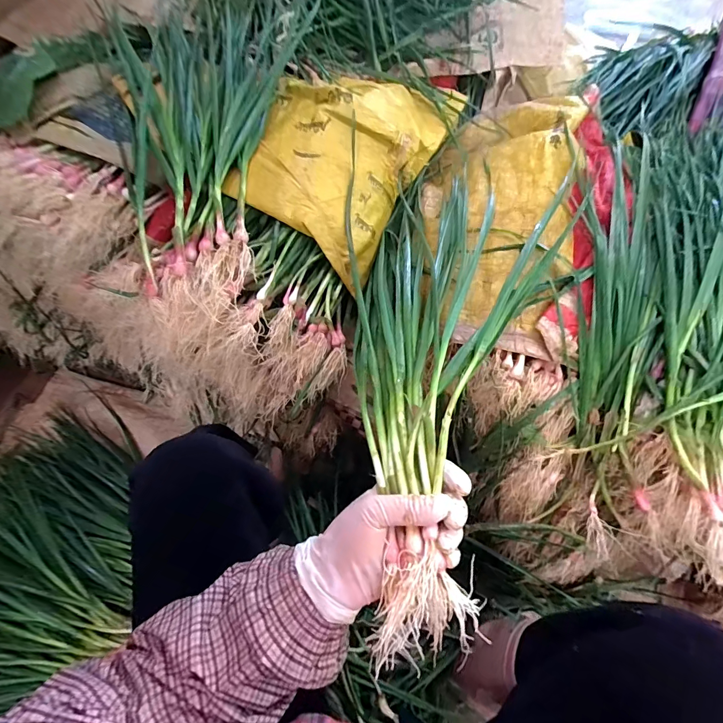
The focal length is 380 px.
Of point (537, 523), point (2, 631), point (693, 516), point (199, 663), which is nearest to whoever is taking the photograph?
point (199, 663)

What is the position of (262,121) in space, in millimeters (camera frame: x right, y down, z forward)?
(-146, -355, 566)

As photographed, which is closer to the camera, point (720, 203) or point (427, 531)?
point (427, 531)

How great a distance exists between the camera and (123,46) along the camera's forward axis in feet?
1.803

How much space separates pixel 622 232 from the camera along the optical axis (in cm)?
51.1

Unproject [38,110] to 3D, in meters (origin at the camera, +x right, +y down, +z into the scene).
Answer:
(-0.460, -0.358, 0.546)

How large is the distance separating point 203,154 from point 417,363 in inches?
16.38

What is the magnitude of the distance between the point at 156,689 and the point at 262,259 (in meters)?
0.423

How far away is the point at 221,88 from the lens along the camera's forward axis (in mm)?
568

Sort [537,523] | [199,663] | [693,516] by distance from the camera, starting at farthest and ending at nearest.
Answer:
[537,523]
[693,516]
[199,663]

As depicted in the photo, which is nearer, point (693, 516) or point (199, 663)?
point (199, 663)

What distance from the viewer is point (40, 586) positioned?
679 millimetres

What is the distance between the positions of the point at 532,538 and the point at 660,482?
0.167 meters

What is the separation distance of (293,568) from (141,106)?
620mm

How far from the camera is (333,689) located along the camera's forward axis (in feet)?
2.014

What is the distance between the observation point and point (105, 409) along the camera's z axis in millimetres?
971

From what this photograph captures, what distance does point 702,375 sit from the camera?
425 millimetres

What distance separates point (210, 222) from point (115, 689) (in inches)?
18.71

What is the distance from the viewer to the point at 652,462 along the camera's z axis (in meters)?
0.434

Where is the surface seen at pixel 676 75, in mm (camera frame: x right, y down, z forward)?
(581, -527, 706)

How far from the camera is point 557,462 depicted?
494 millimetres

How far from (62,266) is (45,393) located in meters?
0.633
